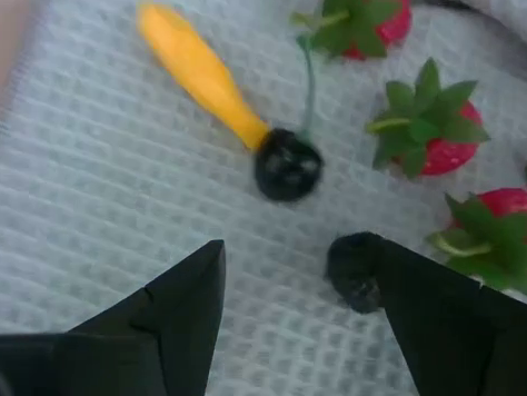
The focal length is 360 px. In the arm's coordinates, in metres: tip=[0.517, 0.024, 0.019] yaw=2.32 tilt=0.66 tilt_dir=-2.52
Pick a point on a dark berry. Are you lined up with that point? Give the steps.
Dark berry: at (353, 271)
Going straight down, the gripper lands at: (300, 263)
Offset right in the picture ≈ 0.014 m
Offset up in the picture ≈ -0.004 m
Picture right, in the arm's axes = (cos(yaw), sin(yaw)) = (cos(2.32), sin(2.32)) = (-0.681, 0.732)
Picture up, in the arm's axes = (-sin(yaw), cos(yaw)) = (-0.732, -0.681)
Move = offset right × picture right + offset up × picture up = 0.014 × (-0.681, 0.732) + (-0.004) × (-0.732, -0.681) = (-0.007, 0.013) m
Goal = tip + move = (0.517, 0.024) + (-0.007, 0.013) = (0.510, 0.037) m
Distance to move = √((-0.007)² + 0.013²) = 0.015 m
Lined up (within 0.02 m)? 0.015 < 0.02, so yes
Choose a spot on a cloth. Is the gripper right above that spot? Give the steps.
Cloth: at (89, 240)
Going straight down, the gripper lands at: (300, 263)
Offset right in the picture ≈ -0.072 m
Offset up in the picture ≈ 0.007 m
Picture right, in the arm's axes = (cos(yaw), sin(yaw)) = (cos(2.32), sin(2.32)) = (-0.681, 0.732)
Picture up, in the arm's axes = (-sin(yaw), cos(yaw)) = (-0.732, -0.681)
Move = offset right × picture right + offset up × picture up = -0.072 × (-0.681, 0.732) + 0.007 × (-0.732, -0.681) = (0.044, -0.057) m
Goal = tip + move = (0.517, 0.024) + (0.044, -0.057) = (0.561, -0.033) m
Distance to move = √(0.044² + (-0.057)²) = 0.072 m
Lined up (within 0.02 m)? 0.072 ≥ 0.02, so no
